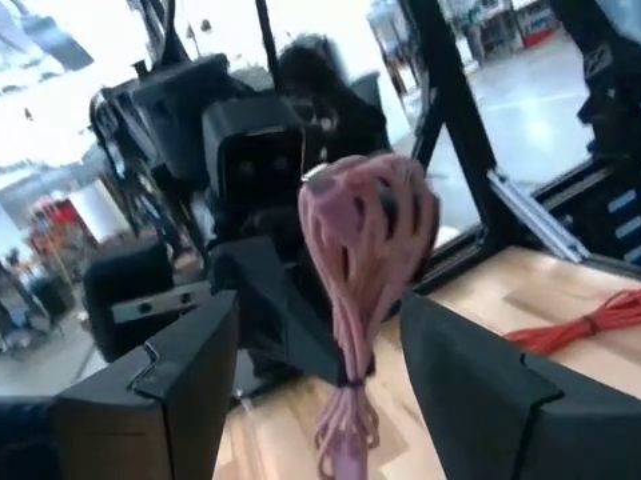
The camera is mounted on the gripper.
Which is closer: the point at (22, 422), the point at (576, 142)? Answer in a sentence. Of the point at (22, 422) and the point at (576, 142), the lower depth value goes to the point at (22, 422).
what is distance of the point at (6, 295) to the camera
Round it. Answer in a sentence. By my estimate, the point at (6, 295) is 178 in from the camera.
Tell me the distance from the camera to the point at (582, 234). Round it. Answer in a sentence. The estimated depth of the point at (582, 234) from the camera is 25 in.
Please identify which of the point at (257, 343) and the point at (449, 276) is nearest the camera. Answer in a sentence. Looking at the point at (257, 343) and the point at (449, 276), the camera sits closer to the point at (257, 343).
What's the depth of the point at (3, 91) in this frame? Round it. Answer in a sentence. The point at (3, 91) has a depth from the camera of 158 in.
